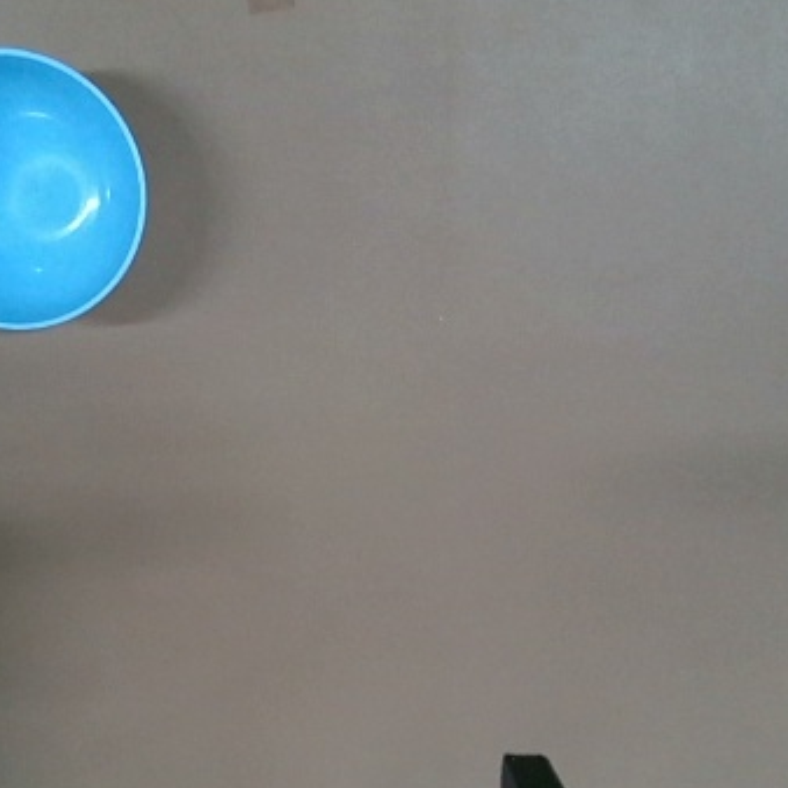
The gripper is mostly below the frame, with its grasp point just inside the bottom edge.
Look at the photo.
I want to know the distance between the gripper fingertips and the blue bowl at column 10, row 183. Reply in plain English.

The blue bowl at column 10, row 183 lies roughly 16.2 in from the fingertips.

